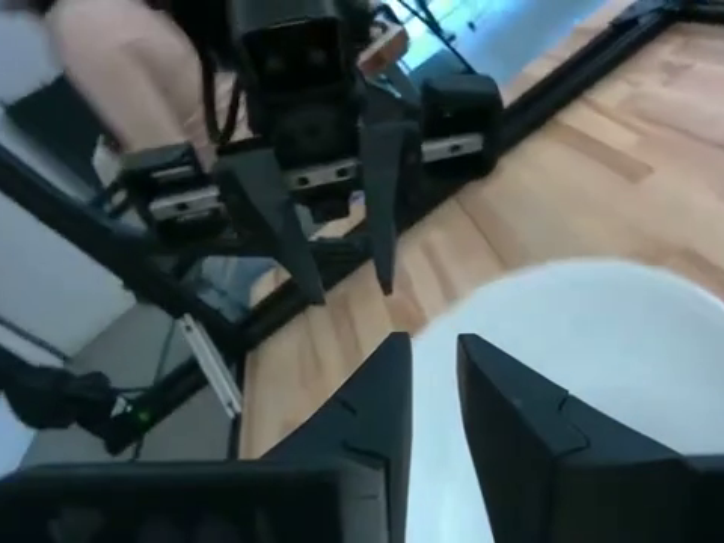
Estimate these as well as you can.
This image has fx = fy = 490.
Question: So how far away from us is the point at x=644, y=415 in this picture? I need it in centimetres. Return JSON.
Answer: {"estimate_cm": 23.5}

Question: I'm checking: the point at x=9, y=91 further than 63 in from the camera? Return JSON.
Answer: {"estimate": true}

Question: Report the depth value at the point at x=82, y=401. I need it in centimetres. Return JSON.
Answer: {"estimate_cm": 74.8}

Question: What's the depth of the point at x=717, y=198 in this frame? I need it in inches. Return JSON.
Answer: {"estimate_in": 14.8}

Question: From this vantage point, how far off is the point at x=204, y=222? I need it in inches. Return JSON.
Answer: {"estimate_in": 10.2}

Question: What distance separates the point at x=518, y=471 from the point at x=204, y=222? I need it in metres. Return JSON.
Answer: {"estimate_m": 0.221}

